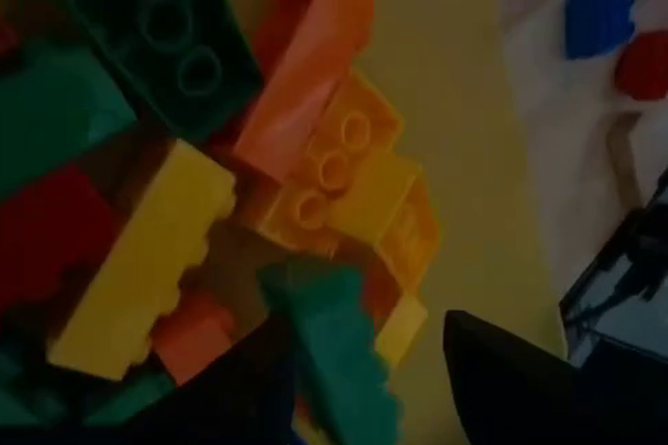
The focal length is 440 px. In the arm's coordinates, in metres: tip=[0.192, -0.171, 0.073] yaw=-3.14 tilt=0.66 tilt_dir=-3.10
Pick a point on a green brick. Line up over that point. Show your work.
Green brick: pixel (337, 348)
Spot straight below the gripper: (335, 305)
Offset right in the image: about -0.002 m
Offset up in the image: about -0.012 m
Image right, in the arm's axes = (cos(yaw), sin(yaw)) = (cos(-3.14), sin(-3.14)) = (-1.000, -0.002)
Image up, in the arm's axes = (-sin(yaw), cos(yaw)) = (0.002, -1.000)
Move = offset right * image right + offset up * image up = -0.002 * (-1.000, -0.002) + (-0.012) * (0.002, -1.000) = (0.002, 0.012) m
New position = tip + move = (0.192, -0.171) + (0.002, 0.012) = (0.194, -0.159) m
Length of the move = sqrt(0.002^2 + 0.012^2) = 0.012 m
Lined up before moving (within 0.02 m)? 0.012 < 0.02, so yes
